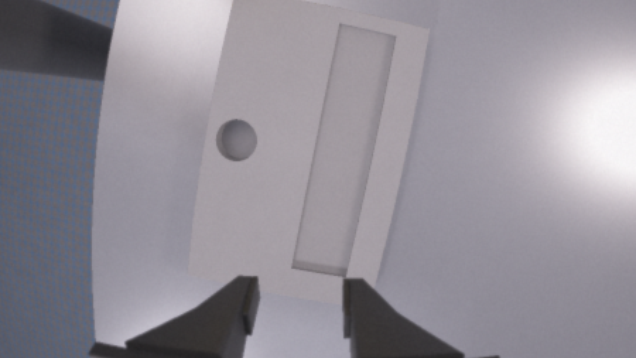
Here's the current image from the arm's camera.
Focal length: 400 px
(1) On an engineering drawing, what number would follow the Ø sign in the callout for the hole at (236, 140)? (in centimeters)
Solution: 2.8
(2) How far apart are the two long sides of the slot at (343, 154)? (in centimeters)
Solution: 3.9
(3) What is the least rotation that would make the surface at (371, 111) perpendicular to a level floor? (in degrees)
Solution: 90
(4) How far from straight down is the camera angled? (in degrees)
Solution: 10
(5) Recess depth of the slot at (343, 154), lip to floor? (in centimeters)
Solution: 0.4
